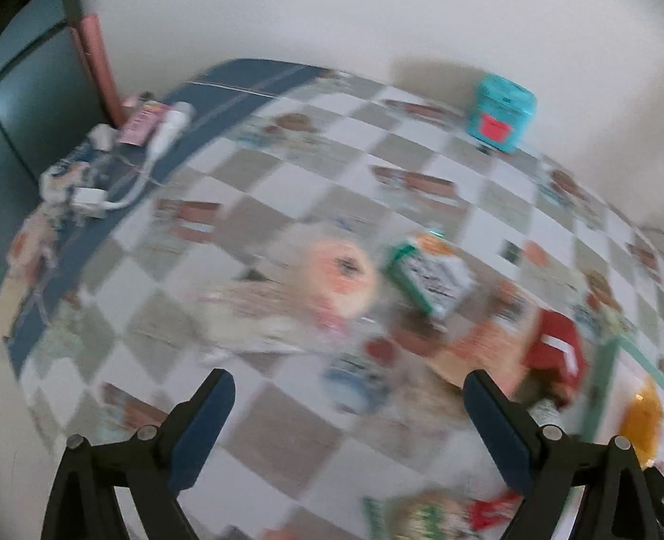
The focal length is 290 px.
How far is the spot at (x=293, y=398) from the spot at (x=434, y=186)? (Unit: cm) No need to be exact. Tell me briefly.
Measured point to point, the spot at (x=293, y=398) and the spot at (x=434, y=186) are 24cm apart.

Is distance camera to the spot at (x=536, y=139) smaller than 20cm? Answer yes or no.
No.

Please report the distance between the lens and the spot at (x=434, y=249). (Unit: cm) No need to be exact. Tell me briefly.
The z-distance from the camera to the spot at (x=434, y=249) is 21cm.

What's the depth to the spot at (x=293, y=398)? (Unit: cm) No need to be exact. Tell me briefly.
The range from the camera to the spot at (x=293, y=398) is 18cm.

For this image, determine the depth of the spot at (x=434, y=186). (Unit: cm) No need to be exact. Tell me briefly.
The spot at (x=434, y=186) has a depth from the camera of 29cm.

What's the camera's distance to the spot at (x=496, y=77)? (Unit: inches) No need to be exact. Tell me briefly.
The spot at (x=496, y=77) appears at a camera distance of 11in.

